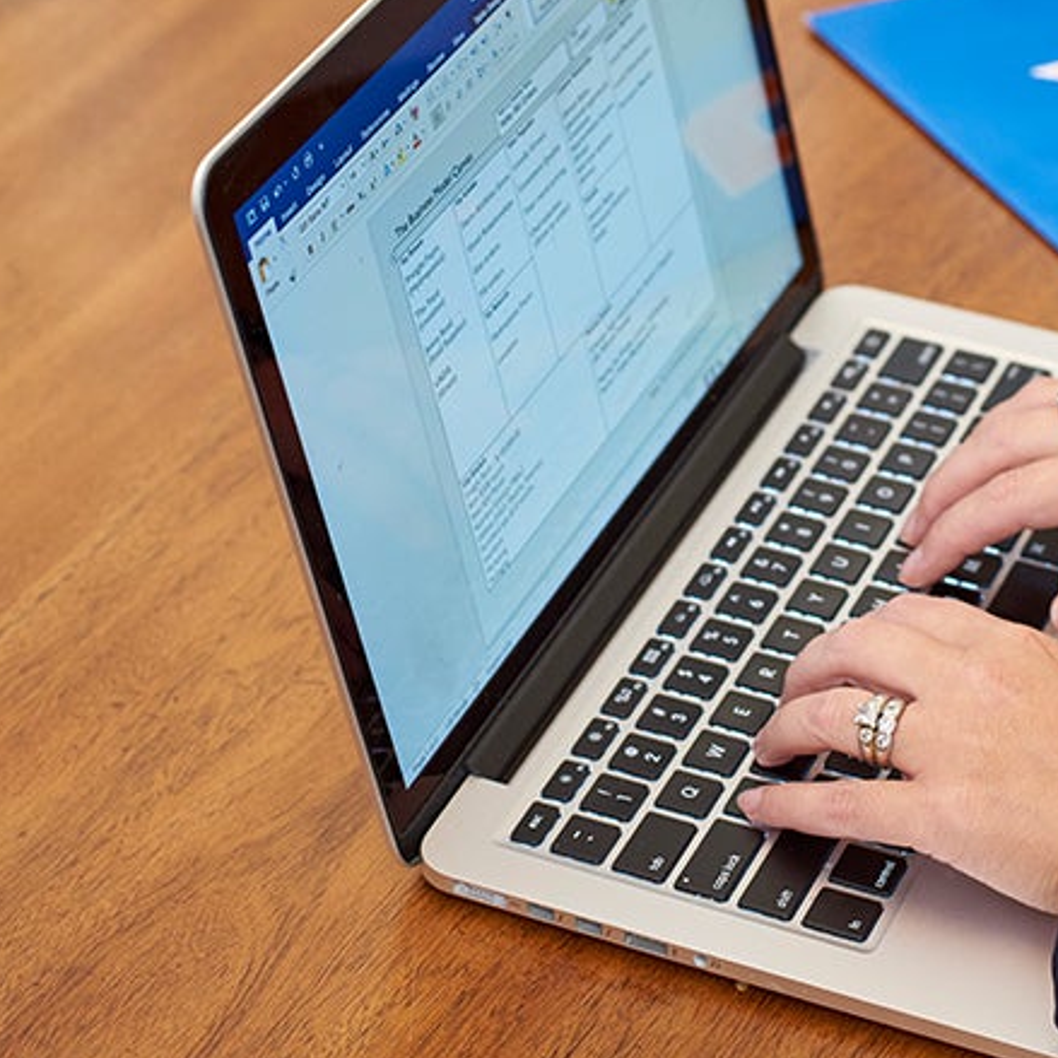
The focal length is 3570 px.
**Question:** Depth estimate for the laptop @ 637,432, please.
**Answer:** 109.4 centimetres

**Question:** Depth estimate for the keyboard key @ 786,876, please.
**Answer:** 99.0 centimetres

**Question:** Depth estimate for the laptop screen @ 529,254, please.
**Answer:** 103.4 centimetres

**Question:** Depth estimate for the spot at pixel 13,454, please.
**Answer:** 117.6 centimetres

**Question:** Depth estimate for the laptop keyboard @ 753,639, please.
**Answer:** 106.3 centimetres

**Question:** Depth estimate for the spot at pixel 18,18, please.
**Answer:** 138.6 centimetres

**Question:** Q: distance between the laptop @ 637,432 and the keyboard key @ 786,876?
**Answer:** 16.8 centimetres

